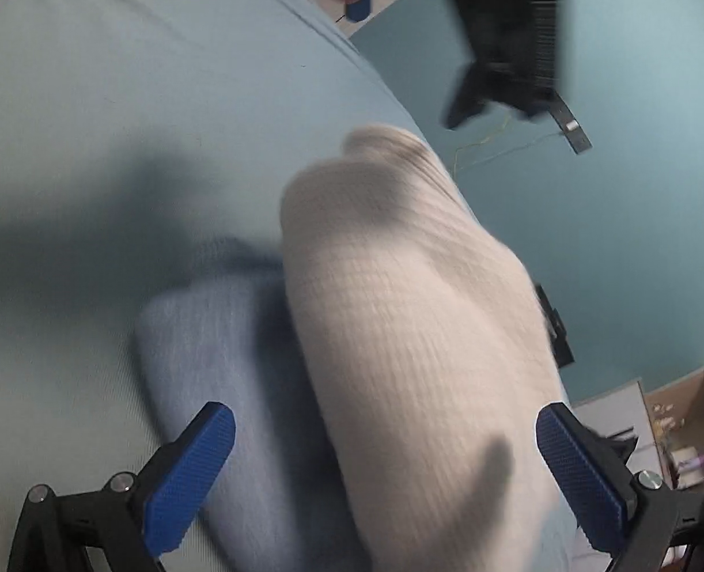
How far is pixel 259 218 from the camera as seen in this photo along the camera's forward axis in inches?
10.61

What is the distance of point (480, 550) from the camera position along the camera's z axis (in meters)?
0.087

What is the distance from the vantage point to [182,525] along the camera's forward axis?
0.065m

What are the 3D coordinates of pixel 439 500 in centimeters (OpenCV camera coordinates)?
(2.7, 6.9, 9.6)

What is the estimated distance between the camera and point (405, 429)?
105 mm

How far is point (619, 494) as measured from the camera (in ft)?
0.164

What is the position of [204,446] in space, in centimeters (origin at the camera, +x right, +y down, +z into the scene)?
(-4.5, 4.6, 9.0)

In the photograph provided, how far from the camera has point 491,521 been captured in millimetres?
92

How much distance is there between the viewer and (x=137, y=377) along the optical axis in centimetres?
14.7

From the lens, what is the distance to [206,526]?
0.401 ft

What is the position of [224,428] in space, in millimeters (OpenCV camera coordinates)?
(-43, 46, 105)

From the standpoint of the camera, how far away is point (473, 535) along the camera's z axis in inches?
3.53
